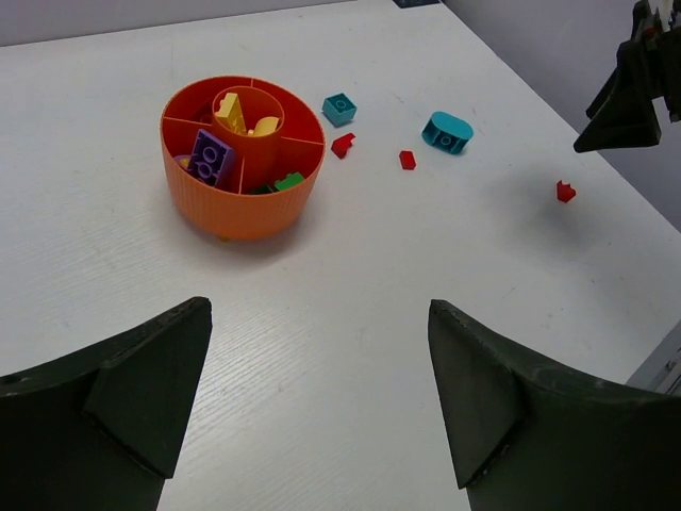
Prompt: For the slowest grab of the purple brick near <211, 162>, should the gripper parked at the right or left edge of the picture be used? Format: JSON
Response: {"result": "right"}

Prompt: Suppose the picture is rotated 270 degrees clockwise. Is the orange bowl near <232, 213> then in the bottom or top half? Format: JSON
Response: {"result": "bottom"}

